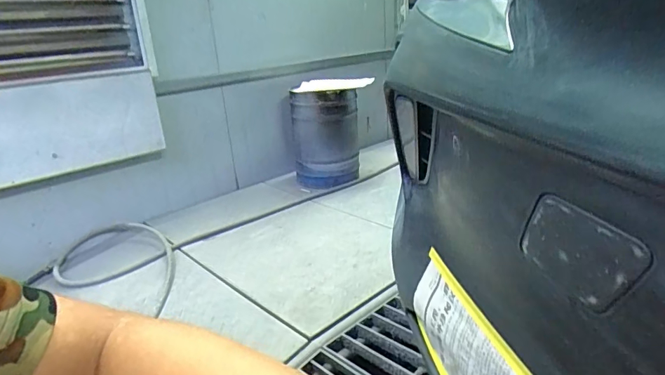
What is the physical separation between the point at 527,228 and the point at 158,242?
1241 millimetres

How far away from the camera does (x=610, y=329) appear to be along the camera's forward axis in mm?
186

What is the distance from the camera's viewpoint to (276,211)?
4.969 ft

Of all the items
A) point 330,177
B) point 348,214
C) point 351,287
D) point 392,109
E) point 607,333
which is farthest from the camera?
point 330,177

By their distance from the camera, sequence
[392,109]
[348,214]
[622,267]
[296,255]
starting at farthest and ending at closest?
[348,214], [296,255], [392,109], [622,267]

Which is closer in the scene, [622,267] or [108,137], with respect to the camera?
[622,267]

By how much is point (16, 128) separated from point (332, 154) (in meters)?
0.944

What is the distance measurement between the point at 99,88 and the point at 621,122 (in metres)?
1.369

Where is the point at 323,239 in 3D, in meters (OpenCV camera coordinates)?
(-0.028, 0.152, 1.286)

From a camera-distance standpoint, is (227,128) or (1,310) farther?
(227,128)

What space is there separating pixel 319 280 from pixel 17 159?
33.93 inches

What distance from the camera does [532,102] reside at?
0.656 ft

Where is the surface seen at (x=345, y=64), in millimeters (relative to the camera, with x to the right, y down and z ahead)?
(53, -503, 1779)

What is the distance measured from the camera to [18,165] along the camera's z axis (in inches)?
45.58

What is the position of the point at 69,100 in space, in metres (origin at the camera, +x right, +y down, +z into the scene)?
(-0.732, -0.241, 1.211)

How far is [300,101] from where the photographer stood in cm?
156.0

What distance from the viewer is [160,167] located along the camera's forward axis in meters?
1.538

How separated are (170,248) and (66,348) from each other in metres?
1.065

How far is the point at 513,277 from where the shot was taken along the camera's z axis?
0.862 ft

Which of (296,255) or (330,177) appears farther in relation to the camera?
(330,177)

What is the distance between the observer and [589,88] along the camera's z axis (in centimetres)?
17.3

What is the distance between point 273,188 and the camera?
1636 mm

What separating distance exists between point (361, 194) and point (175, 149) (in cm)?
69.6
